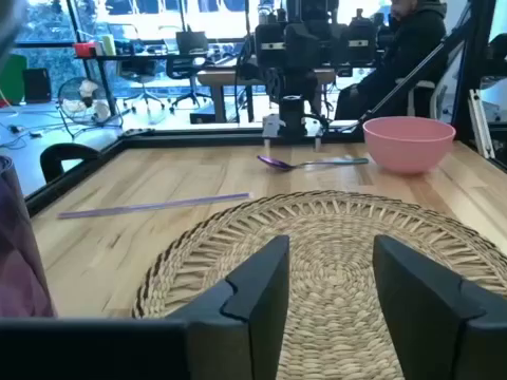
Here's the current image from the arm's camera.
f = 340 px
How far apart are the fingertips and the purple cup? In mm, please. Leave out the unit.
Answer:
243
